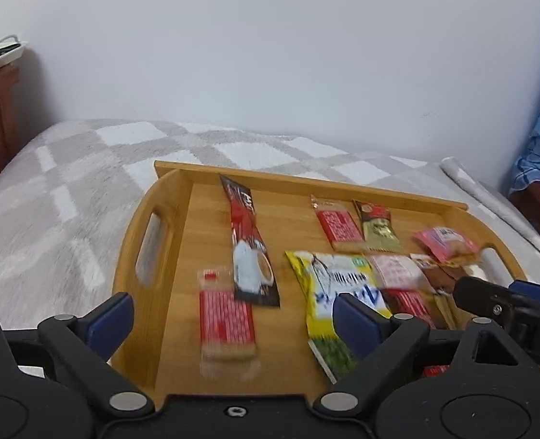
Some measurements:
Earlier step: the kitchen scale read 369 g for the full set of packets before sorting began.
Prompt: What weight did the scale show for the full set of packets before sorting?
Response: The scale showed 369 g.

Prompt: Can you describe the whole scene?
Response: A wooden tray holding assorted small packets and sachets sits on a table with a grey and white checked cover. Dark gripper parts reach in along the bottom of the view, and a plain pale wall is behind the table.

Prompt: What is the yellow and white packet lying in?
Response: The yellow and white packet is lying in the wooden tray.

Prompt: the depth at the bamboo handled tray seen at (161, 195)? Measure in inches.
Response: ~11.9 inches.

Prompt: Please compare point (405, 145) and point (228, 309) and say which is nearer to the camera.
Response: Point (228, 309).

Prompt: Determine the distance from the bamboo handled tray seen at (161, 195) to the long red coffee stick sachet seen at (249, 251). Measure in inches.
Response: ~3.7 inches.

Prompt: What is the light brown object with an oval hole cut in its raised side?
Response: A wooden tray

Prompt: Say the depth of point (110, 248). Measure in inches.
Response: ~11.3 inches.

